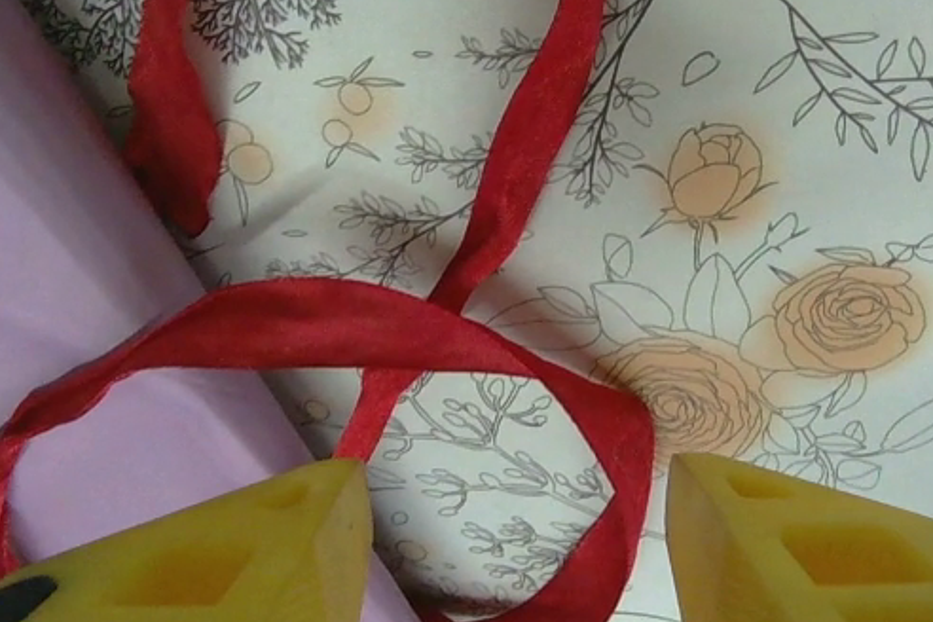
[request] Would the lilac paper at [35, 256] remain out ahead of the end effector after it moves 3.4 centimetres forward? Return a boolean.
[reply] true
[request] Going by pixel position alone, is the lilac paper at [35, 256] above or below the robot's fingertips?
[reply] above
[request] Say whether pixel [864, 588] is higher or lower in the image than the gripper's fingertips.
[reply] lower
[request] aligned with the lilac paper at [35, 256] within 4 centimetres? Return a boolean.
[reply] false
